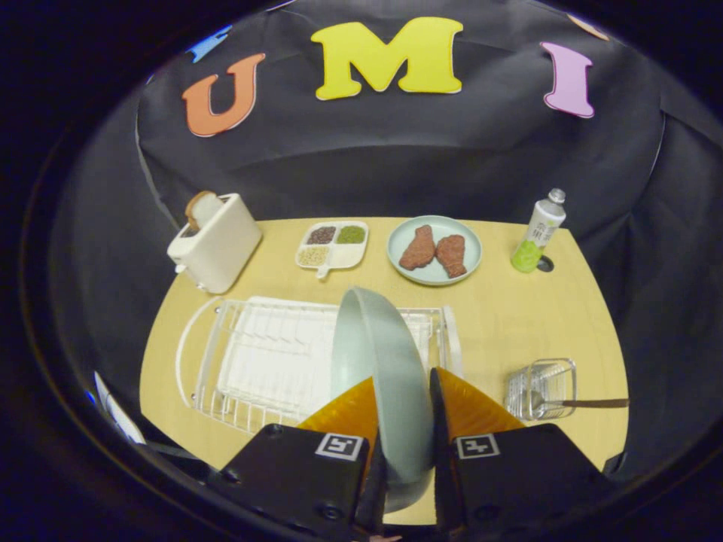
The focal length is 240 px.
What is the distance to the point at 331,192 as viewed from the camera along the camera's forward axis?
27.29 inches

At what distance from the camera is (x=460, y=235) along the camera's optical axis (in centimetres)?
53.0

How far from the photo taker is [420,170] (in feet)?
1.940

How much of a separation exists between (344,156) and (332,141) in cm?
6.2

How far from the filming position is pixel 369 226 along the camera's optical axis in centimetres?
61.7

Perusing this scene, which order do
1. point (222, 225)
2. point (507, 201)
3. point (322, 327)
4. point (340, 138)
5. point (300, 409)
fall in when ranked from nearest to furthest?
1. point (300, 409)
2. point (322, 327)
3. point (222, 225)
4. point (340, 138)
5. point (507, 201)

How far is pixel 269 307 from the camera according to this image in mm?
462

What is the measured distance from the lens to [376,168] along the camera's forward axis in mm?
607

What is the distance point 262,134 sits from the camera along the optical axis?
20.97 inches

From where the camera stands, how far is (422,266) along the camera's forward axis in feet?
1.625

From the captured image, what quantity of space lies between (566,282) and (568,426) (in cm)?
35.6

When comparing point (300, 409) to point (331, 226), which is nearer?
point (300, 409)

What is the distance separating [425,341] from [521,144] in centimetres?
60.8

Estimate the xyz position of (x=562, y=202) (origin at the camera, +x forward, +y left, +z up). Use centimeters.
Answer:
(28.2, -32.1, 13.8)

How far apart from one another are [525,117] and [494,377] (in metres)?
0.680

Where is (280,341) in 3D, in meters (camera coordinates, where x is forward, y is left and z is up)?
(0.413, 0.155, -0.144)

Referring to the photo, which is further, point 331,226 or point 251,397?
point 331,226

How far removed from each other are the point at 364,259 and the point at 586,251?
86.0cm

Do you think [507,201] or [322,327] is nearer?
[322,327]

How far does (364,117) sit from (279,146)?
0.252 m

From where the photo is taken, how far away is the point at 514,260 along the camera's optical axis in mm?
434

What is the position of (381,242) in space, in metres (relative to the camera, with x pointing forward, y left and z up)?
(0.570, -0.046, 0.078)

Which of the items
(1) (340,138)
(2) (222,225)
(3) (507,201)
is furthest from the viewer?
(3) (507,201)
